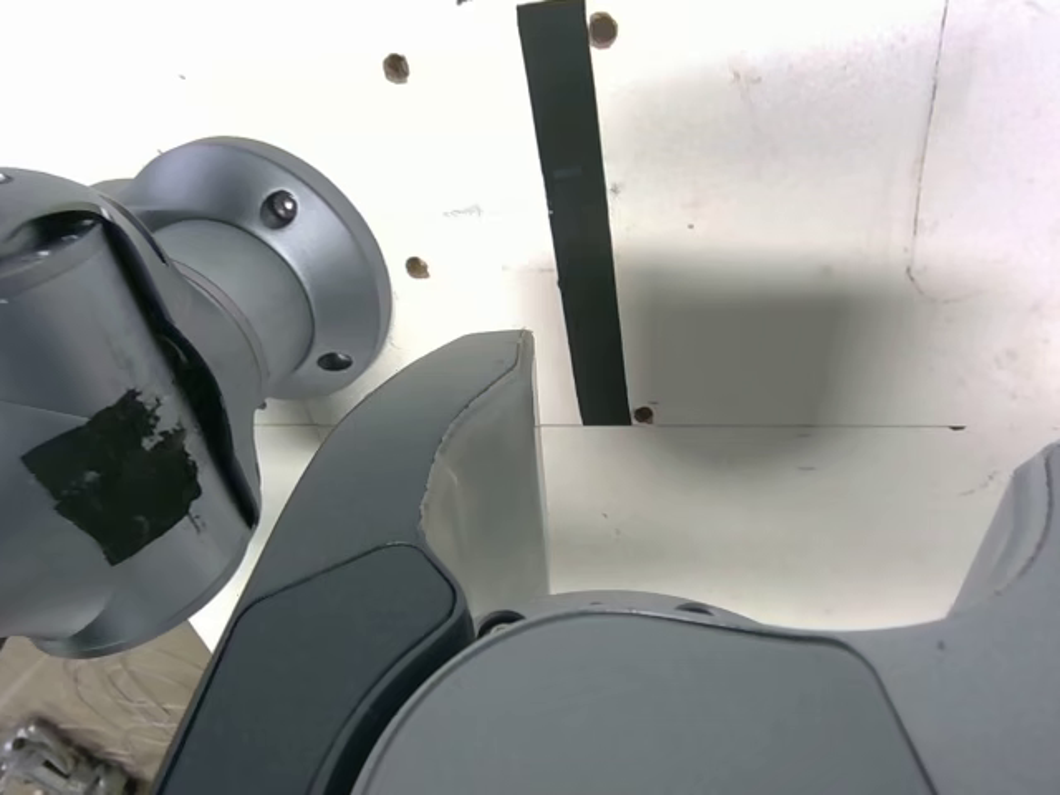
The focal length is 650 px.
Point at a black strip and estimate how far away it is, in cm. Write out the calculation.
Position in the image: (577, 214)
Edges: (549, 217), (608, 210)
Size in pixels = √((608 - 549)² + (217 - 210)²) = 59 px
Physical size ≈ 2.0 cm
Distance = focal length · physical size / size in pixels = 650 · 2.0 / 59 = 22.0 cm
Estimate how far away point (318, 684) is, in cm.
6.2
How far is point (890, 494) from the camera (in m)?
0.254
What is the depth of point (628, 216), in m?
0.212
